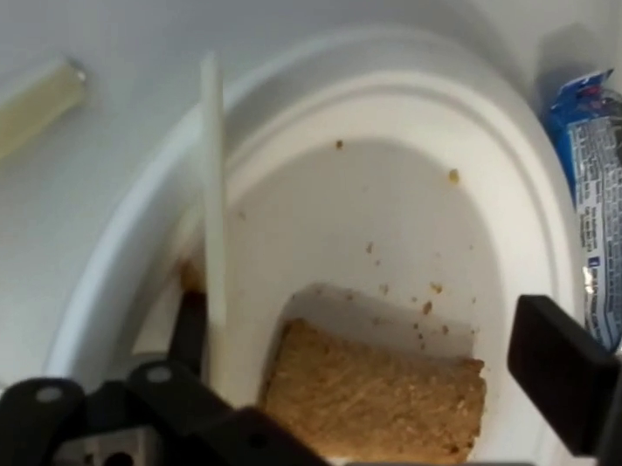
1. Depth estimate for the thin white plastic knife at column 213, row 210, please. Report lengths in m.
0.138 meters
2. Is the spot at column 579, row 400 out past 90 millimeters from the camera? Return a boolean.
True
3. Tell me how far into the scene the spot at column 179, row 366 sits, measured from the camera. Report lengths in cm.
11.8 centimeters
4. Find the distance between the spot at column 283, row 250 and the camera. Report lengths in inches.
7.0 inches
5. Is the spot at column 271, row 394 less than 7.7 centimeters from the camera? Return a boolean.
False
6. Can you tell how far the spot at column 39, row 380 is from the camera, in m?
0.106 meters
